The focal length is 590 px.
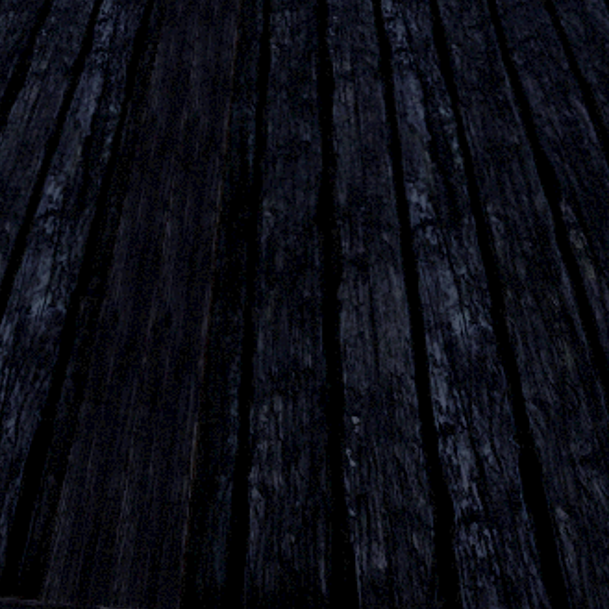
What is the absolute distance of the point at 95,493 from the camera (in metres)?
1.41

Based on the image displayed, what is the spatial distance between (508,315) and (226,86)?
121 centimetres

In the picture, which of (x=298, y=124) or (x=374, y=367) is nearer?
(x=374, y=367)

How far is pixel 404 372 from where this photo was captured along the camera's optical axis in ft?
5.35

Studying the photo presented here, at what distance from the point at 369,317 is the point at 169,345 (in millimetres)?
555

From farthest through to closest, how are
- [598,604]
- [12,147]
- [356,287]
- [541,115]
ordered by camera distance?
[541,115], [12,147], [356,287], [598,604]

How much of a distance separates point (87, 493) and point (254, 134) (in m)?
1.24

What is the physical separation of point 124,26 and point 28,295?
126 centimetres

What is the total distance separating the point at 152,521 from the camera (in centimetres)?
139

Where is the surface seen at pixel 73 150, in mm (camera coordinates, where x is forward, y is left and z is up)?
(1923, 806, 534)

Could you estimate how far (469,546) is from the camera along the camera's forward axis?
1.45 m

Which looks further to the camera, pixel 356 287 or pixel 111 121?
pixel 111 121

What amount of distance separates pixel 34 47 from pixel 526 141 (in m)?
1.89

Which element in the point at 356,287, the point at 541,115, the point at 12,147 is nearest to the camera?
the point at 356,287

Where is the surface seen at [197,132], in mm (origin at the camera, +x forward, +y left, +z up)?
(1946, 371, 594)

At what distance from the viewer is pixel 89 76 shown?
2.10 m

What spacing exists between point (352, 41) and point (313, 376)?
1.38 meters

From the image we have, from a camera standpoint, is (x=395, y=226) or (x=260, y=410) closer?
(x=260, y=410)

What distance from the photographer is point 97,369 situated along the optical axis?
5.06ft

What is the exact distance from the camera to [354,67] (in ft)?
7.14

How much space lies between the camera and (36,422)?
1.50 meters

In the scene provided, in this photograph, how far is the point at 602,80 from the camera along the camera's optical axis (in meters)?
2.19

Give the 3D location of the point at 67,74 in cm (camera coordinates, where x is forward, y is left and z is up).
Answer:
(210, 92, 89)
